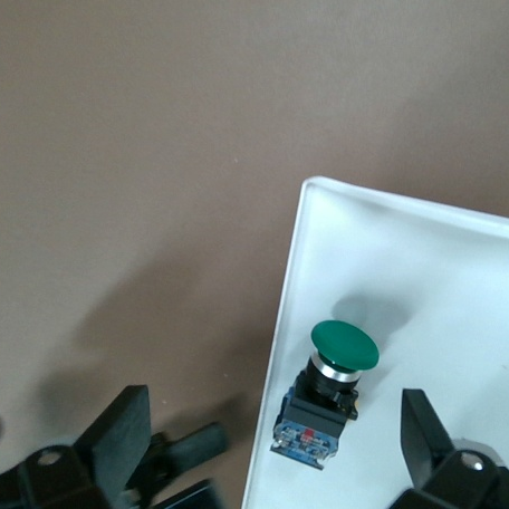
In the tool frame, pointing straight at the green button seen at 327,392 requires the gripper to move down.
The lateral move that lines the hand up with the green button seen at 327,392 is 2.2 cm to the right.
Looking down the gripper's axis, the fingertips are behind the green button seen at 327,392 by 7.0 cm.
